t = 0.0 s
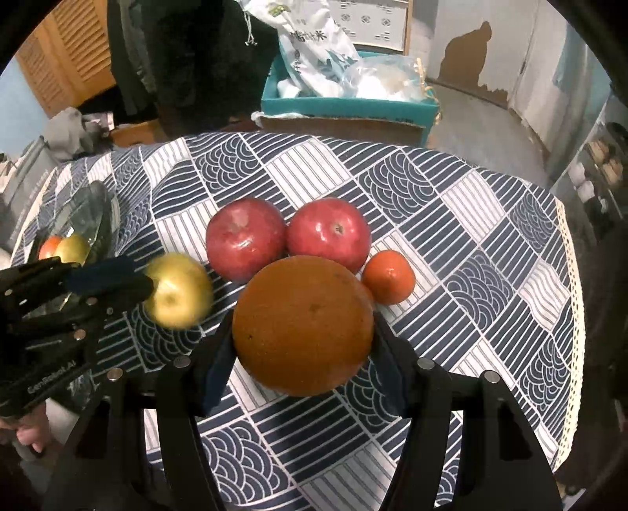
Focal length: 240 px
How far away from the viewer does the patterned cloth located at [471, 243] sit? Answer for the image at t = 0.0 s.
Depth: 0.222 meters.
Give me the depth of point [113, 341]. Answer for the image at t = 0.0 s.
Around 0.178 meters.
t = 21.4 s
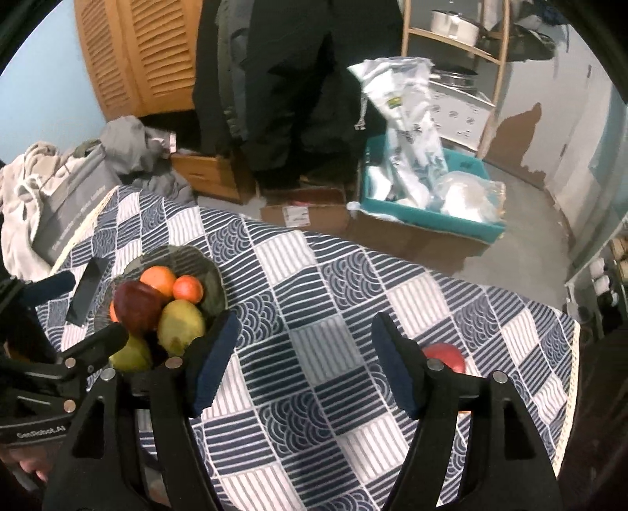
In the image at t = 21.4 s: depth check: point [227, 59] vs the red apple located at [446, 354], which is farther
My answer is point [227, 59].
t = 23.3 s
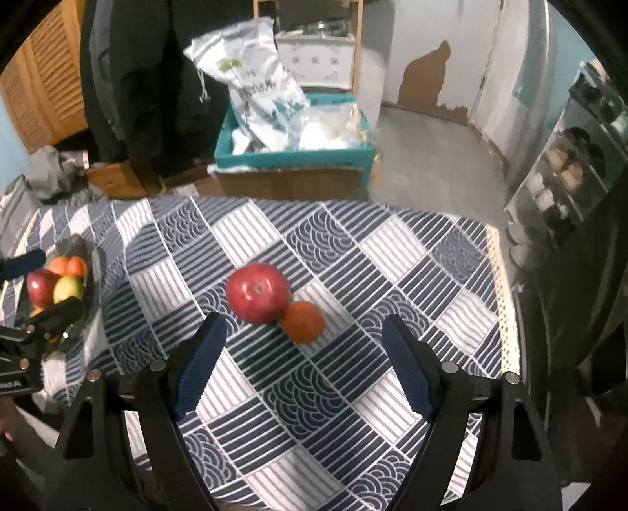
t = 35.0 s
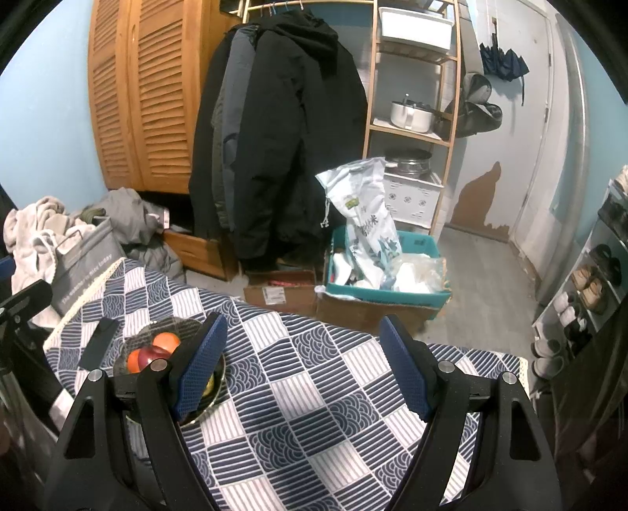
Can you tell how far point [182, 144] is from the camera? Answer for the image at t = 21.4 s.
About 0.863 meters from the camera.
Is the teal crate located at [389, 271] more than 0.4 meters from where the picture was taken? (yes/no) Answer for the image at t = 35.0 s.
Yes
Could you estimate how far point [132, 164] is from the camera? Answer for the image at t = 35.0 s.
Roughly 0.796 meters.
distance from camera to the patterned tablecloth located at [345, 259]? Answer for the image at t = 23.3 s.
0.315 meters from the camera.
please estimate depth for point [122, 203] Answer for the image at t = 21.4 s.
I'd estimate 0.455 meters.
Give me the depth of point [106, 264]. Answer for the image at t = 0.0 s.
Its depth is about 0.129 meters.
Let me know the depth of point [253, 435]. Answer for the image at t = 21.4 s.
Maybe 0.210 meters.
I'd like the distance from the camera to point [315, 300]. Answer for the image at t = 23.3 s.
0.294 meters or so.
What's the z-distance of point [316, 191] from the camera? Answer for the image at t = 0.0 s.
Around 0.258 meters.
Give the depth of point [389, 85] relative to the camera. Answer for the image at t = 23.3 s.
I'd say 1.187 meters.
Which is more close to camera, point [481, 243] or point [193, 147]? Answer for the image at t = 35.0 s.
Going with point [193, 147].
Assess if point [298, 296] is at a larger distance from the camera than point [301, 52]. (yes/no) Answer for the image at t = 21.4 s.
No
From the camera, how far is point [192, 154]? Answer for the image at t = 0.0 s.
Point [192, 154] sits about 0.280 meters away.
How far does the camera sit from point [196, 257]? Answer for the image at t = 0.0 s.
I'd estimate 0.232 meters.
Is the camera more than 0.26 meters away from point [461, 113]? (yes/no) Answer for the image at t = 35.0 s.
Yes
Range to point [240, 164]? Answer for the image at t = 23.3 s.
Maybe 0.473 meters.
